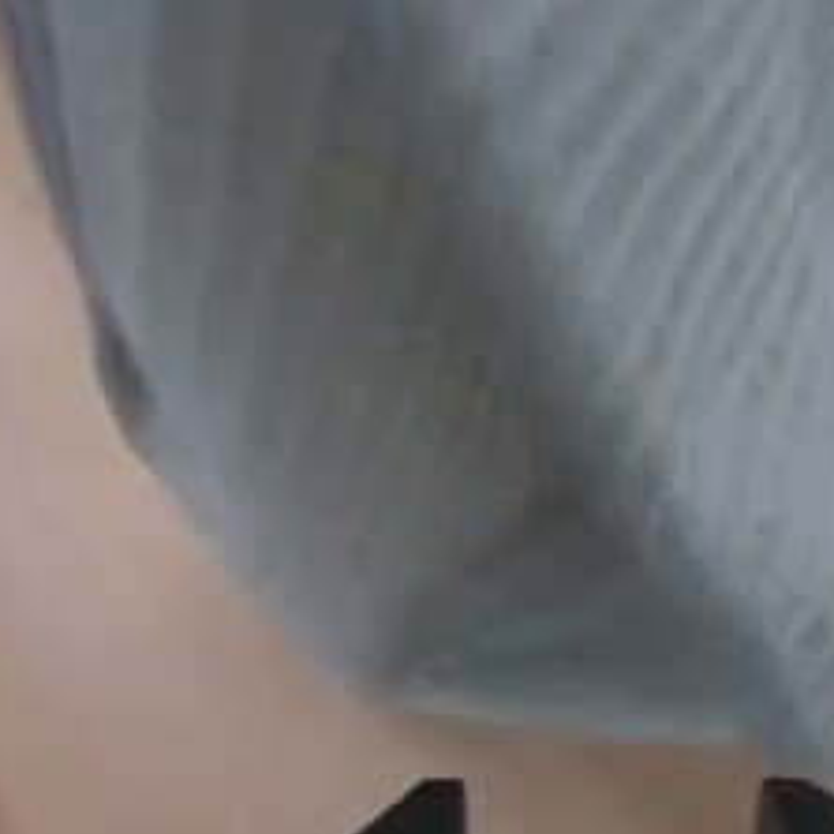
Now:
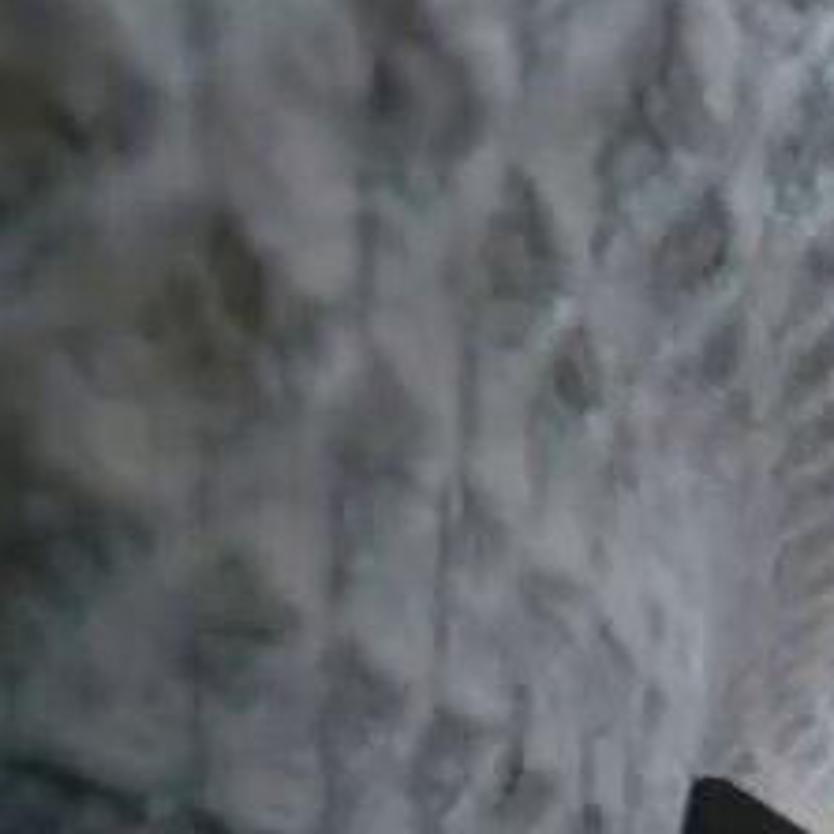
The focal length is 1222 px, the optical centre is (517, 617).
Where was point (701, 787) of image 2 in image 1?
on the gripper
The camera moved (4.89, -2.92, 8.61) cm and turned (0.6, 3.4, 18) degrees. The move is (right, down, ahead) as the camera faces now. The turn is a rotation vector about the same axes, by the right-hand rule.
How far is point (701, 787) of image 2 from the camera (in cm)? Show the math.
Same point in image 1: it moves with the camera, so can't triangulate
Depth by eye ≈ 10.3 cm
